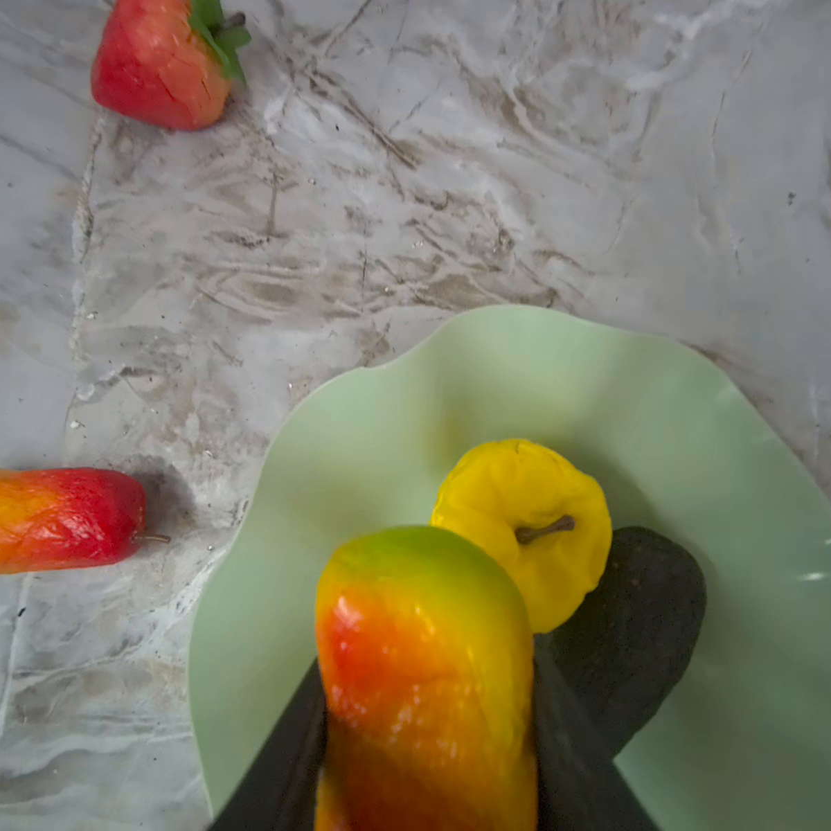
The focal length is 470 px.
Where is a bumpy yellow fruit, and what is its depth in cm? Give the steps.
Pixel: (518, 500)
Edges: (467, 453), (594, 587)
Span in pixels = sqrt((594 - 467)^2 + (587 - 453)^2) = 185 px
True span ≈ 5.8 cm
Depth = focal length * true span / span in pixels = 470 * 5.8 / 185 = 14.7 cm
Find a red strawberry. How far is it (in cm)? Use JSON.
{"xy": [167, 67], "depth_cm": 20.9}
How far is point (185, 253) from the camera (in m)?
0.23
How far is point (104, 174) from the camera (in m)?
0.24
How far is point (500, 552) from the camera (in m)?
0.15
